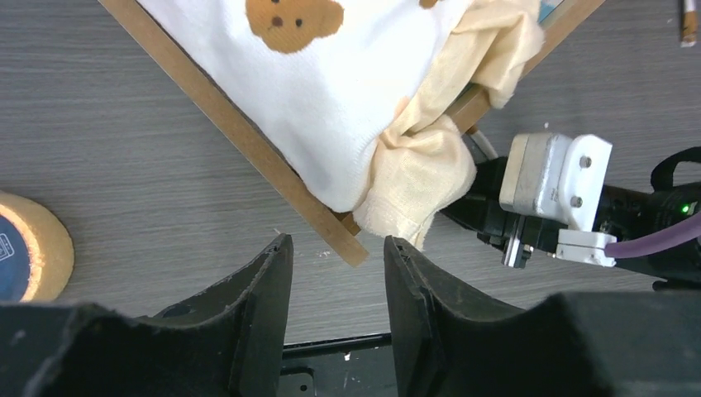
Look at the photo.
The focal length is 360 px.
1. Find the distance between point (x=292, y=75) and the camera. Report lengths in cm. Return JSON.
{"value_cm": 14.8}
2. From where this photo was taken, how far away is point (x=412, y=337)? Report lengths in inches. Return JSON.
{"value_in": 3.8}
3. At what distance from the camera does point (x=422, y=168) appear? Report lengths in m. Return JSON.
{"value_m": 0.181}
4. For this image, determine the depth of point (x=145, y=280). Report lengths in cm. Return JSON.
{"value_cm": 31.4}
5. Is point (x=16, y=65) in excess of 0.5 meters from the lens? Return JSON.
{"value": false}
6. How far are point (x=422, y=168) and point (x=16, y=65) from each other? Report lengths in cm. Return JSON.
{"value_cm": 34.5}
